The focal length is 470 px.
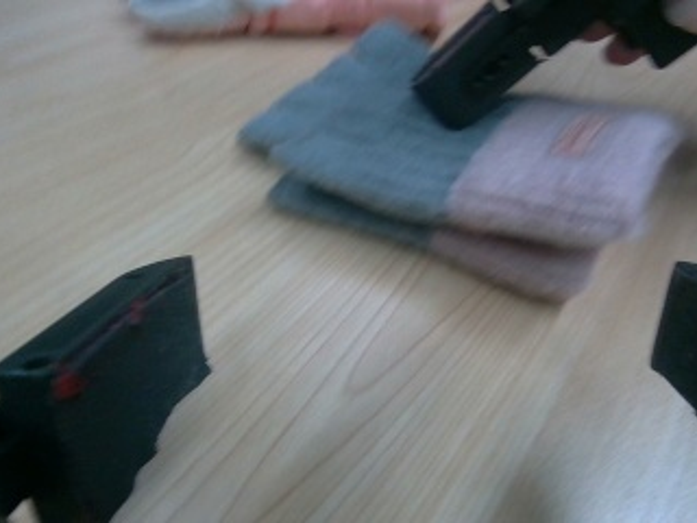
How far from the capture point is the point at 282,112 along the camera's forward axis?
0.21 meters

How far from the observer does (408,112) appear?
18.4 centimetres

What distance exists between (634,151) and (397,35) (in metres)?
0.13

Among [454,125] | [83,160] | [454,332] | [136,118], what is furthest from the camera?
[136,118]

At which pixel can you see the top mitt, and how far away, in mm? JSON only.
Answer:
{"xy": [467, 153], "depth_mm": 157}

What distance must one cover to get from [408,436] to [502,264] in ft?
0.20

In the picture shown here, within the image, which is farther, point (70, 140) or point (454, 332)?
point (70, 140)

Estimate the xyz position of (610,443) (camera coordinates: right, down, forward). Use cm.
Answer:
(6.8, 4.7, 11.7)

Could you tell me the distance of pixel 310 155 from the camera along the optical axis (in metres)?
0.18

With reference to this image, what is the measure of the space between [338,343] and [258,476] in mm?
42

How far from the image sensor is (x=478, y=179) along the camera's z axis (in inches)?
5.78

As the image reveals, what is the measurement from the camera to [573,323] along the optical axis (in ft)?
0.47

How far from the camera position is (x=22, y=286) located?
0.16 m

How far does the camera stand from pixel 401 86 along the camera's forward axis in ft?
0.65

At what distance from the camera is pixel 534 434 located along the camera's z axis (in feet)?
0.39

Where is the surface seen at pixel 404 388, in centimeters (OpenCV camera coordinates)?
(1.6, 3.6, 13.1)

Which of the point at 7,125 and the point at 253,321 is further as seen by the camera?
the point at 7,125

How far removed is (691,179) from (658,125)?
0.07 meters
